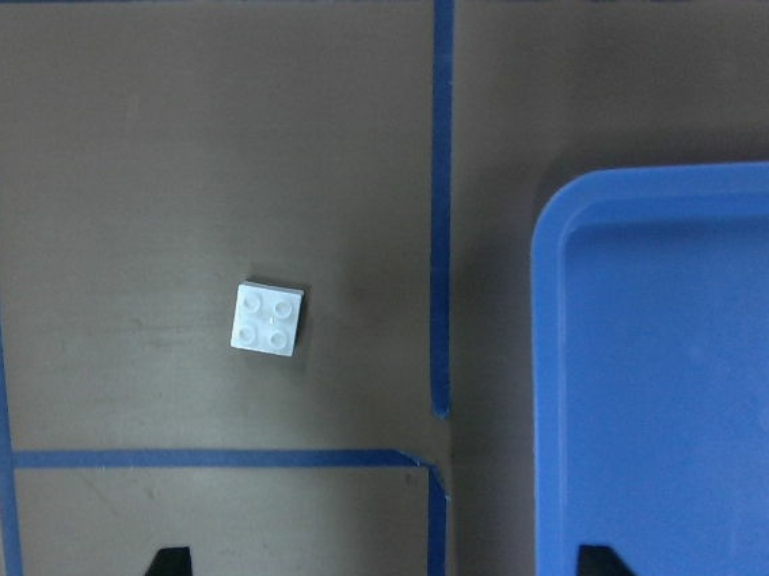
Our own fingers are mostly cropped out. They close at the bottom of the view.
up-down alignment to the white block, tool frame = 5 cm up
